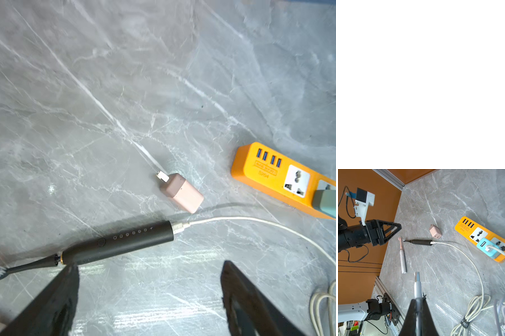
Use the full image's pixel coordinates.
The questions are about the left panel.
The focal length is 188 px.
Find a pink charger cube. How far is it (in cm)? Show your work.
Pixel: (182, 193)
Opposite edges: (157, 172), (199, 206)
Size in the image = √((199 − 157)² + (206 − 172)²) = 54 px
True size ≈ 6.9 cm
Distance from the camera = focal length × true size / size in the image = 188 × 6.9 / 54 = 24.0 cm
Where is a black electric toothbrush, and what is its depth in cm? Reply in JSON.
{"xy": [121, 242], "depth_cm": 22.8}
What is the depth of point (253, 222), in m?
0.276
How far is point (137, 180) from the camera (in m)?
0.260
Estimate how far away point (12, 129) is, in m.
0.245
